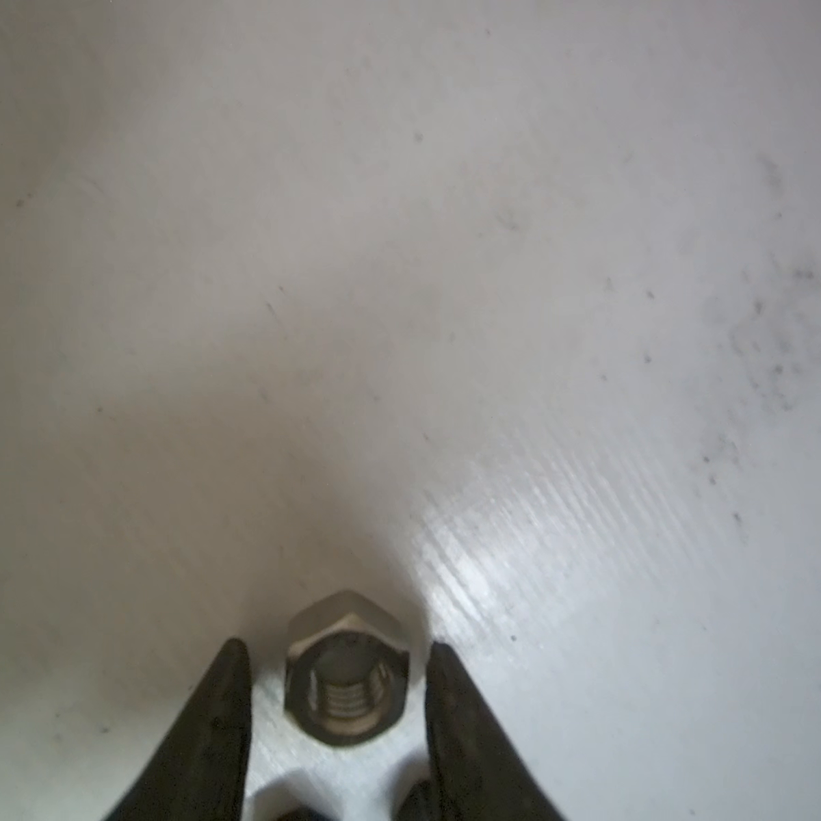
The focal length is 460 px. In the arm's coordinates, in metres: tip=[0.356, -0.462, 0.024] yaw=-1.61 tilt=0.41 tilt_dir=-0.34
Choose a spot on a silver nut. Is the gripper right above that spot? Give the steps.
Silver nut: at (346, 657)
Where the gripper would land: (344, 667)
Gap right in the image ≈ 0.001 m
Gap up in the image ≈ 0.004 m
Image right, in the arm's axes = (cos(yaw), sin(yaw)) = (cos(-1.61), sin(-1.61)) = (-0.039, -0.999)
Image up, in the arm's axes = (-sin(yaw), cos(yaw)) = (0.999, -0.039)
Move = gap right · image right + gap up · image up = 0.001 · (-0.039, -0.999) + 0.004 · (0.999, -0.039) = (0.004, -0.001) m
Target = tip + move = (0.356, -0.462) + (0.004, -0.001) = (0.360, -0.463) m
Length of the move = √(0.004² + (-0.001)²) = 0.004 m
Lined up (within 0.02 m)? 0.004 < 0.02, so yes
